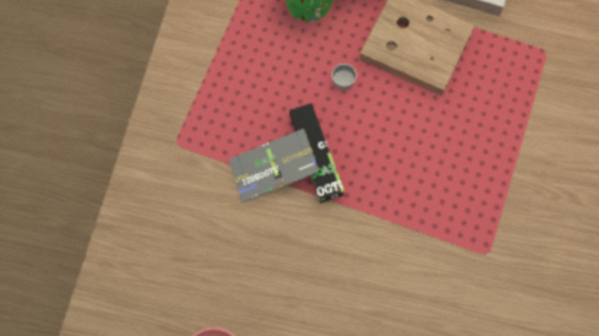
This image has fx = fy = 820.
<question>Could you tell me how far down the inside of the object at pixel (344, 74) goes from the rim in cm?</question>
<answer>2 centimetres.</answer>
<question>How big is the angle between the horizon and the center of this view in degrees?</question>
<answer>72°.</answer>
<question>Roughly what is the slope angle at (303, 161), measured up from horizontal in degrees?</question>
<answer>13°.</answer>
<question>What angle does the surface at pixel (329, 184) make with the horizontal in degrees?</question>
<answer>0°.</answer>
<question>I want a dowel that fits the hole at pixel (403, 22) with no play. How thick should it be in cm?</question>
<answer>2 centimetres.</answer>
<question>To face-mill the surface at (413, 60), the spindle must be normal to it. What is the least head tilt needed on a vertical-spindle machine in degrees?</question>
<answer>0°.</answer>
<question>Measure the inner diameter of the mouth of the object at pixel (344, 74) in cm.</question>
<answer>3 centimetres.</answer>
